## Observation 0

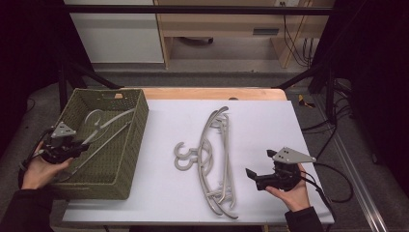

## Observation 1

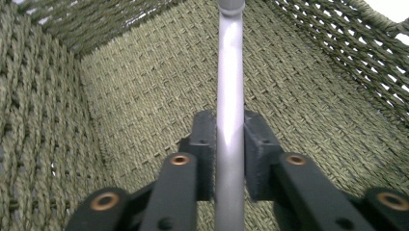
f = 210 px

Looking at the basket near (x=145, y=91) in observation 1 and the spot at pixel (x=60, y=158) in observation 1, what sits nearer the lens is the spot at pixel (x=60, y=158) in observation 1.
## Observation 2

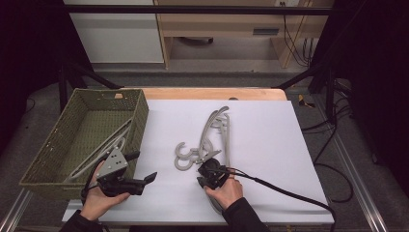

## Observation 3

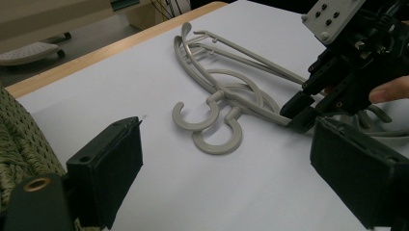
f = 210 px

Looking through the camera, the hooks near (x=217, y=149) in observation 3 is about 25.7 centimeters away.
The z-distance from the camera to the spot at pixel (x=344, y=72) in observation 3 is 23.0 centimeters.
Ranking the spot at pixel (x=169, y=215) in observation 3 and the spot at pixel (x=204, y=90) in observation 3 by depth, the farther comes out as the spot at pixel (x=204, y=90) in observation 3.
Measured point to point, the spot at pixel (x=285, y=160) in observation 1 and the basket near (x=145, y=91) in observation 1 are 19.7 centimeters apart.
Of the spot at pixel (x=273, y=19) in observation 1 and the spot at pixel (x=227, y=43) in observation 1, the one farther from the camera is the spot at pixel (x=273, y=19) in observation 1.
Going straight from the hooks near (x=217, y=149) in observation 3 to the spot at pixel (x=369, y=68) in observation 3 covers 17.3 centimeters.
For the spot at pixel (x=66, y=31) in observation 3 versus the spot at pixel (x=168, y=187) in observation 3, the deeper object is the spot at pixel (x=66, y=31) in observation 3.
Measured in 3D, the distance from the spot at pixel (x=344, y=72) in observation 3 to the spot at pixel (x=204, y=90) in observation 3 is 19.1 centimeters.
